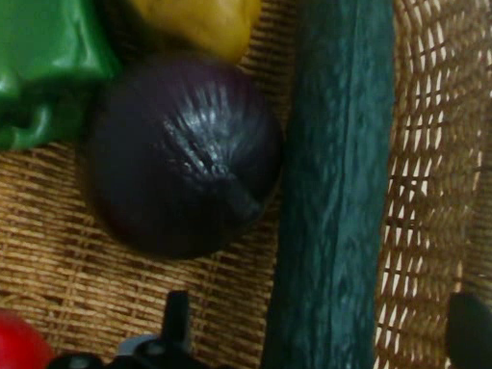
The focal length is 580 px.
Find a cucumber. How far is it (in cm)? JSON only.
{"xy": [320, 333], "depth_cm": 18.3}
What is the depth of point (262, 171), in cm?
20.9
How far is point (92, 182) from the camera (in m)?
0.208
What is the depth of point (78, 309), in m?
0.258
